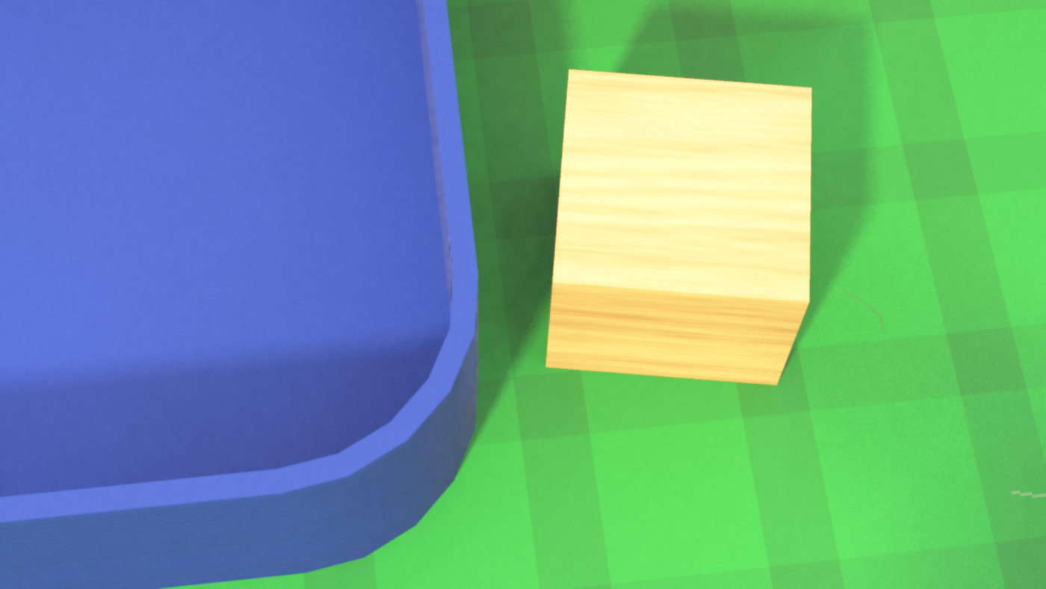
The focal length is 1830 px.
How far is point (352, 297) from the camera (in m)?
0.375
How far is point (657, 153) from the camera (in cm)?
34.8
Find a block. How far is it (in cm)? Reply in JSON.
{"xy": [681, 227], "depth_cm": 34.2}
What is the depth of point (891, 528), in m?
0.360
